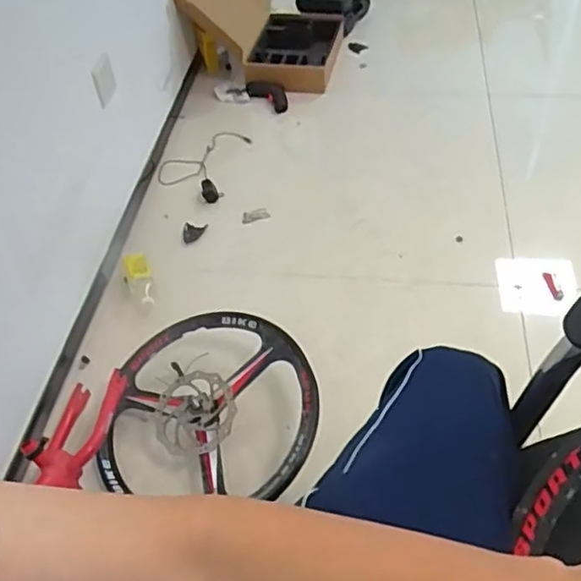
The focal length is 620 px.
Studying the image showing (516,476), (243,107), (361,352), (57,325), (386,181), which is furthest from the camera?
(243,107)

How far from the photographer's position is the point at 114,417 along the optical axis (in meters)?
1.169

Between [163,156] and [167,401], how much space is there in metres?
0.859

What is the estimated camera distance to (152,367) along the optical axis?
3.927 ft

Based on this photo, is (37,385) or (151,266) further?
(151,266)

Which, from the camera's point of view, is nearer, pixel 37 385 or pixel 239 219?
pixel 37 385

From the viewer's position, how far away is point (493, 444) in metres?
0.570

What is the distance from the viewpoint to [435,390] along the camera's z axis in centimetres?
61.1

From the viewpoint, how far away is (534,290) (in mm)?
1349

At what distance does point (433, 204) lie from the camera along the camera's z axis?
1.610m

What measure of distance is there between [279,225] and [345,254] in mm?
190

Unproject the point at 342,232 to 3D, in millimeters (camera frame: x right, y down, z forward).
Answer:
(130, -145, 1563)

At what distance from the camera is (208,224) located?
5.189 ft

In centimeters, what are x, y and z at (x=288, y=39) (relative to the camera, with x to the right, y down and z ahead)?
(-0.7, -82.8, 209.3)

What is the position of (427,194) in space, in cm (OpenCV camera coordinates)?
(35.7, -24.9, 164.3)

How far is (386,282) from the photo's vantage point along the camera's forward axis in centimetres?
144.1

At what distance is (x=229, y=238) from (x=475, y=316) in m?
0.612

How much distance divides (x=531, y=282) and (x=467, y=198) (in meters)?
0.346

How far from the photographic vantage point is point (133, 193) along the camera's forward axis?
1.549 m

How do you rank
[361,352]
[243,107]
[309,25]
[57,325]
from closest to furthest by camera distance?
[57,325]
[361,352]
[243,107]
[309,25]

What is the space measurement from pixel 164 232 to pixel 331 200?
0.443 metres

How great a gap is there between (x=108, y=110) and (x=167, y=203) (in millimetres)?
312

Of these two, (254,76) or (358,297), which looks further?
(254,76)
